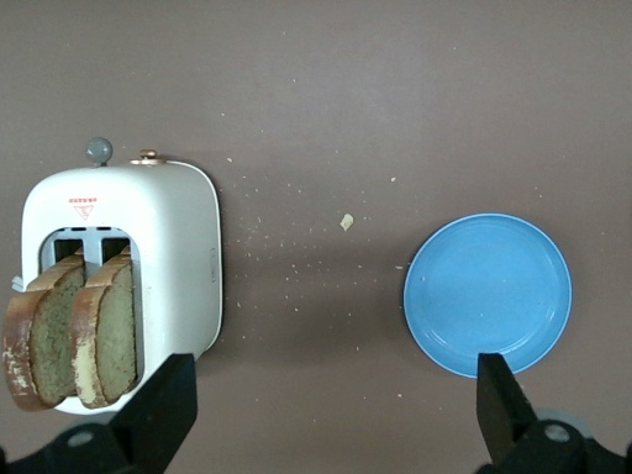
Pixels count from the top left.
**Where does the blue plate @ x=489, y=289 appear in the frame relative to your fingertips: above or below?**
above

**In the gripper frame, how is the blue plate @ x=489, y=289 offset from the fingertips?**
right by 15.6 centimetres / down by 10.2 centimetres / forward by 40.4 centimetres

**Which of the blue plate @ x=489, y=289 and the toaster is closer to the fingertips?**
the toaster

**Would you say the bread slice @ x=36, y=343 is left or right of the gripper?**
left

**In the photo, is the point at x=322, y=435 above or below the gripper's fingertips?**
below

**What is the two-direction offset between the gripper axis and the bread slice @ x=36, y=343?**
left by 23.8 centimetres / down by 7.4 centimetres

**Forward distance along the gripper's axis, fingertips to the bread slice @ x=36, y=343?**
about 18.4 centimetres

